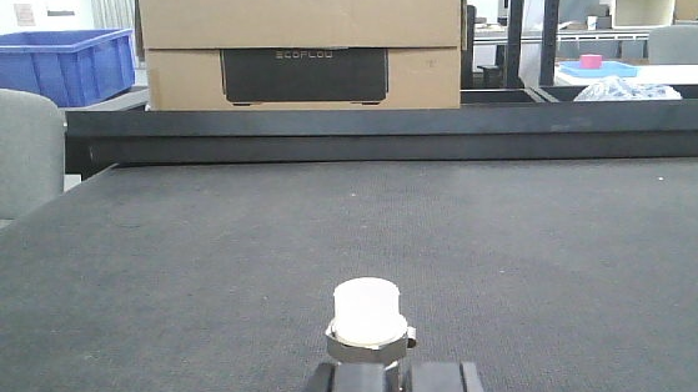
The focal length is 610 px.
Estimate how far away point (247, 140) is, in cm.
91.2
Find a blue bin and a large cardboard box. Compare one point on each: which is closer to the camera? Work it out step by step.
Blue bin: at (63, 63), depth: about 125.8 cm
Large cardboard box: at (300, 6), depth: about 86.1 cm
Compare the depths: 86.1 < 125.8
Closer: large cardboard box
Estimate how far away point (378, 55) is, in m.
0.885
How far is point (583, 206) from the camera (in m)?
0.697
